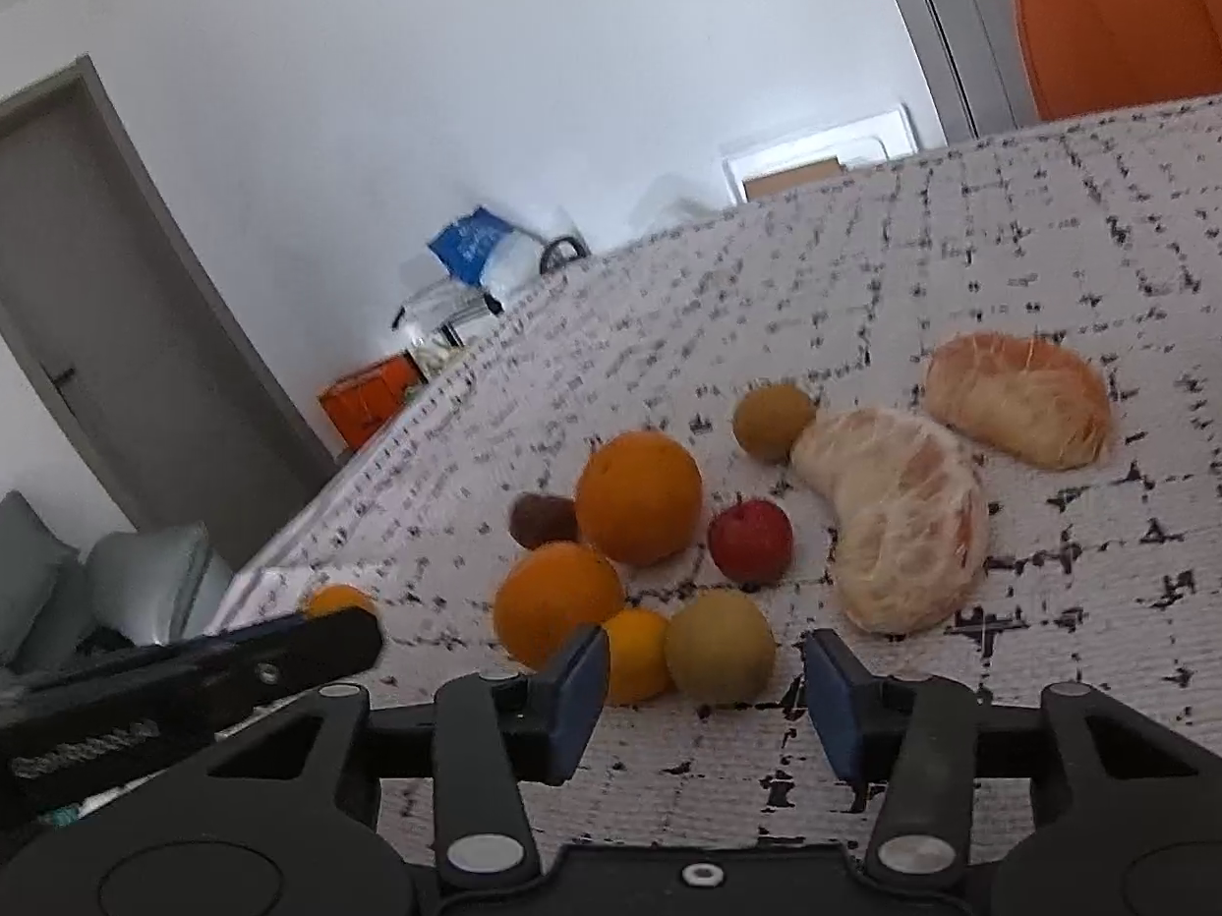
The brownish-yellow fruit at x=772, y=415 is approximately 2.3 centimeters in width.
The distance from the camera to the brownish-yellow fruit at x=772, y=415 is 23.9 centimeters.
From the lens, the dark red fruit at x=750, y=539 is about 19.7 centimeters away.
